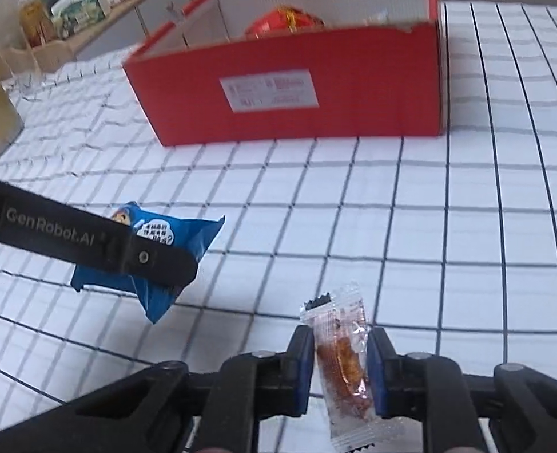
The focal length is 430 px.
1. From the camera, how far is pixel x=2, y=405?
Estimated at 262 mm.
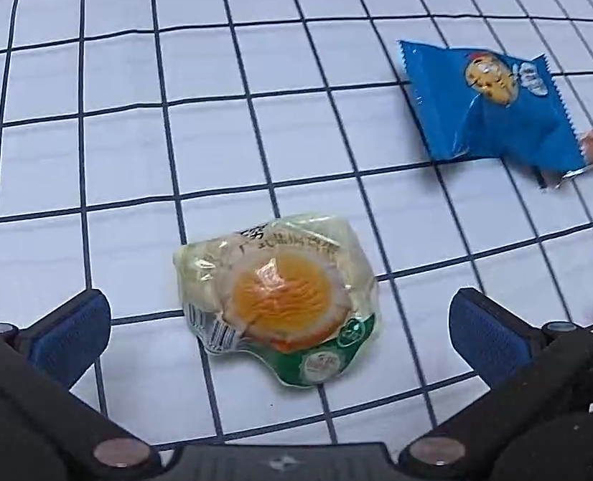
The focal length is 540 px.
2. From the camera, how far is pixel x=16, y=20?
Estimated at 227 mm.
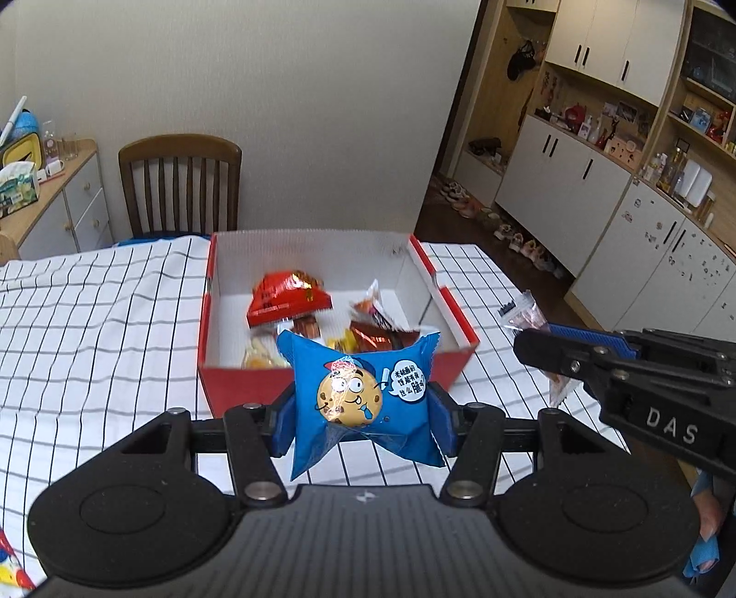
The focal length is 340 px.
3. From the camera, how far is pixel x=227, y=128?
Estimated at 937 mm.
